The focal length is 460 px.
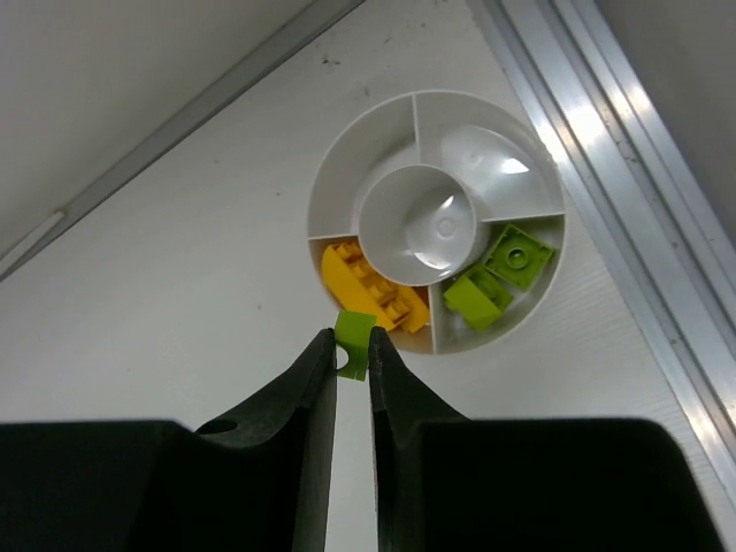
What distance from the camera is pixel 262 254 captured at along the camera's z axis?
399mm

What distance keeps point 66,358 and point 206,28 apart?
1.234ft

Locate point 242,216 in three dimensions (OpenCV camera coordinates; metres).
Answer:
(-0.114, -0.055, 0.403)

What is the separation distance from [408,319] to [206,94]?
28.9cm

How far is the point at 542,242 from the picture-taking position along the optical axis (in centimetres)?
26.7

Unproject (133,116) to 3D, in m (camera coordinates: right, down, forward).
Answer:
(-0.213, -0.147, 0.406)

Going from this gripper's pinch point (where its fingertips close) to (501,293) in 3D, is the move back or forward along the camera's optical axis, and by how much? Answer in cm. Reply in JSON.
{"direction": "forward", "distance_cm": 12.6}

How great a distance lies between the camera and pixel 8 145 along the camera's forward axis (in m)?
0.369

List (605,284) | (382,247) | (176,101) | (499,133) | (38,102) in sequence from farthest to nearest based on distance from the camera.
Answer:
1. (176,101)
2. (38,102)
3. (605,284)
4. (499,133)
5. (382,247)

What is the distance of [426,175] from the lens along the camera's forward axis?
0.804 ft

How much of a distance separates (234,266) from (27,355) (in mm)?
305

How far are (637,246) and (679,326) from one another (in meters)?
0.061

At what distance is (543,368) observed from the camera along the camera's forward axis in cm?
32.9

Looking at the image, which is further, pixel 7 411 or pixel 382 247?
pixel 7 411

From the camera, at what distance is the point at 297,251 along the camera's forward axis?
387 mm

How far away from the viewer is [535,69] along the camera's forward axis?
32.8 centimetres

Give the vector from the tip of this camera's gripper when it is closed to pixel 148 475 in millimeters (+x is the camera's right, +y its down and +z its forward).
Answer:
(-10, -5, -117)

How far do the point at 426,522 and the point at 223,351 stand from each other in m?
0.416

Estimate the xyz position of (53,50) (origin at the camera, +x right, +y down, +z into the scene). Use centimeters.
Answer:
(-21.7, -15.7, 30.7)

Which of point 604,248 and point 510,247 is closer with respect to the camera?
point 510,247

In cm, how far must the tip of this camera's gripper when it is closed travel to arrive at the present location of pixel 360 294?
12.4

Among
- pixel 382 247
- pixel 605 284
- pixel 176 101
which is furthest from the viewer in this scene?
pixel 176 101

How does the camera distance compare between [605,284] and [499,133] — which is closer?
[499,133]

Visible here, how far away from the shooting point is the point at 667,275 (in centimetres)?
31.1

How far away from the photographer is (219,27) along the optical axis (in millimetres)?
355

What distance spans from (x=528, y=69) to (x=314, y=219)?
19.6 centimetres

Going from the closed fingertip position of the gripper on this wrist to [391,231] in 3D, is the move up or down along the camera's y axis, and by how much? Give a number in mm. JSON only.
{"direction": "up", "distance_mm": 49}
